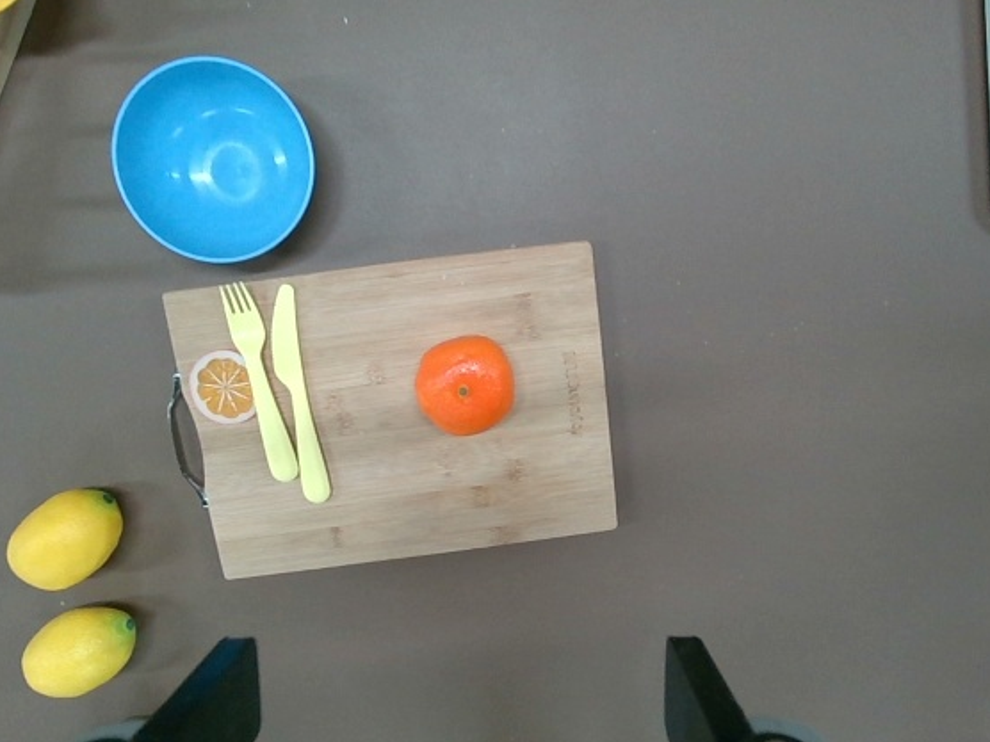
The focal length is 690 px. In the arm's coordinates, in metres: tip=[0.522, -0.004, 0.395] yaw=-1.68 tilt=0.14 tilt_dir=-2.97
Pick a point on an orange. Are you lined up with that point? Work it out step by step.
Orange: pixel (463, 379)
Spot straight below the gripper: (473, 374)
Offset right in the image: about -0.007 m
Offset up in the image: about -0.004 m
Image right, in the arm's axes = (cos(yaw), sin(yaw)) = (cos(-1.68), sin(-1.68)) = (-0.109, -0.994)
Image up, in the arm's axes = (-sin(yaw), cos(yaw)) = (0.994, -0.109)
Move = offset right * image right + offset up * image up = -0.007 * (-0.109, -0.994) + (-0.004) * (0.994, -0.109) = (-0.003, 0.007) m
Goal = tip + move = (0.522, -0.004) + (-0.003, 0.007) = (0.519, 0.003) m
Distance to move = sqrt((-0.003)^2 + 0.007^2) = 0.008 m
Lined up (within 0.02 m)? 0.008 < 0.02, so yes
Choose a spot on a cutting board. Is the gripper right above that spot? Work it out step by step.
Cutting board: pixel (417, 490)
Spot straight below the gripper: (473, 374)
Offset right in the image: about -0.048 m
Offset up in the image: about -0.105 m
Image right, in the arm's axes = (cos(yaw), sin(yaw)) = (cos(-1.68), sin(-1.68)) = (-0.109, -0.994)
Image up, in the arm's axes = (-sin(yaw), cos(yaw)) = (0.994, -0.109)
Move = offset right * image right + offset up * image up = -0.048 * (-0.109, -0.994) + (-0.105) * (0.994, -0.109) = (-0.099, 0.059) m
Goal = tip + move = (0.522, -0.004) + (-0.099, 0.059) = (0.423, 0.055) m
Distance to move = sqrt((-0.099)^2 + 0.059^2) = 0.115 m
Lined up (within 0.02 m)? 0.115 >= 0.02, so no
